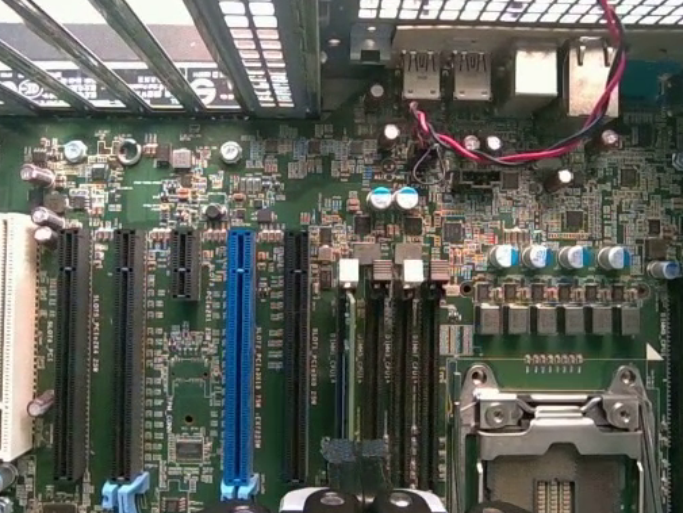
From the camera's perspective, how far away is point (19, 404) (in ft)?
0.609

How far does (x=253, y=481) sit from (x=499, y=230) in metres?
0.128

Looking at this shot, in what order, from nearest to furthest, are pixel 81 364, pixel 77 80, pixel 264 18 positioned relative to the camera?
pixel 264 18 → pixel 77 80 → pixel 81 364

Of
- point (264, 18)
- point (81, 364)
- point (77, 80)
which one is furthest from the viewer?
point (81, 364)

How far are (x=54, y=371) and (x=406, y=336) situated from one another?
13.1cm

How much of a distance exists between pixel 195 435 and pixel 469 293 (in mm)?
115

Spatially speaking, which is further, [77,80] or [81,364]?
[81,364]

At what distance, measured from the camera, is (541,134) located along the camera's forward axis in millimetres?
202

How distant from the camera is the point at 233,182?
0.651 ft

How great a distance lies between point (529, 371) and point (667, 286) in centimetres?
6.2

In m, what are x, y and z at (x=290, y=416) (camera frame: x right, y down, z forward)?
(-0.019, 0.057, 0.192)

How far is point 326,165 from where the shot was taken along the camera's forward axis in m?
0.200

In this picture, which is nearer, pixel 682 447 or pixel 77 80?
pixel 77 80

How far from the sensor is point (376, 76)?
0.193m

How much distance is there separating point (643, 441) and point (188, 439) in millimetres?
167

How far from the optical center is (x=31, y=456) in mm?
193

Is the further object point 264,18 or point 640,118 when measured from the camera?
point 640,118

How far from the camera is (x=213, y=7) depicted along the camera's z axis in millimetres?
112

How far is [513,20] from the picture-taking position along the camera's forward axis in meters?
0.163

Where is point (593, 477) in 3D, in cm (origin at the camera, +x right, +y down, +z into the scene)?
(9.3, 8.1, 19.7)

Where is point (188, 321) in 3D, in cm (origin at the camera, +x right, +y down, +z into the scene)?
(-5.7, 2.4, 19.7)

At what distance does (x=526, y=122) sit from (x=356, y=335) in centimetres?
10.2

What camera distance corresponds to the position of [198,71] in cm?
15.6
